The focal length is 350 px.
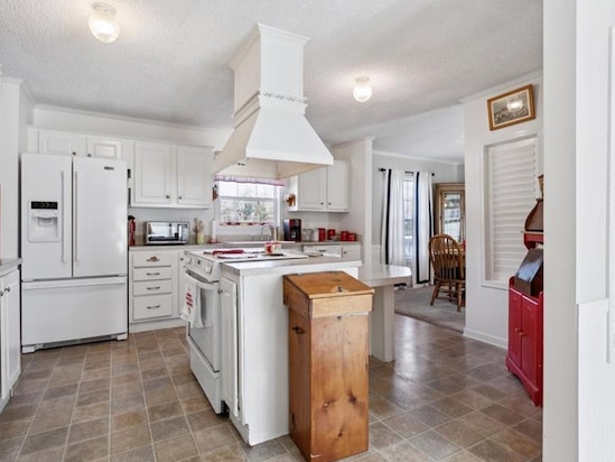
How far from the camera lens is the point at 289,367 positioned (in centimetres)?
191

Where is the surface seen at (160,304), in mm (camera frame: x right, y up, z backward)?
(-1672, -835, -3927)

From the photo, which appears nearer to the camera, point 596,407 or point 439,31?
point 596,407

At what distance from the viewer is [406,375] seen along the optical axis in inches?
107

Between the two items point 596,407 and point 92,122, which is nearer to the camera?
point 596,407

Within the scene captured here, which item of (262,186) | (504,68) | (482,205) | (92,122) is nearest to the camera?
(504,68)

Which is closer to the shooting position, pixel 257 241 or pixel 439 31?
pixel 439 31

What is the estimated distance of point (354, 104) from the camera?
3.86m

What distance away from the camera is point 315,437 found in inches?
64.9

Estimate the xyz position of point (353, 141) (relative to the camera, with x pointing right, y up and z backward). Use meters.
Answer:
(0.73, 1.42, -5.52)

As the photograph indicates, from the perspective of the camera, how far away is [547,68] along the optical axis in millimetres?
1495

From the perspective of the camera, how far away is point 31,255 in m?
3.23

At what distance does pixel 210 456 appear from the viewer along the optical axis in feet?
5.72

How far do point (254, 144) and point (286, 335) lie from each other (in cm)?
121

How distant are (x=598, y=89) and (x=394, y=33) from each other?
4.45ft

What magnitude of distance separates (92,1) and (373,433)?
300cm

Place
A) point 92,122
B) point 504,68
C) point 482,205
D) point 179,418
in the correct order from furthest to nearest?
point 92,122 > point 482,205 > point 504,68 > point 179,418

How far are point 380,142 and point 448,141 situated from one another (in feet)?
3.56

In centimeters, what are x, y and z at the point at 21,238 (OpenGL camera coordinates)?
(-267, -7, -322)

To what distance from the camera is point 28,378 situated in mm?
2672

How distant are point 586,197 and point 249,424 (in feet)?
6.24

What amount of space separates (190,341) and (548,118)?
2.64 metres

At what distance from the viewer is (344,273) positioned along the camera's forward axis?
6.64 ft
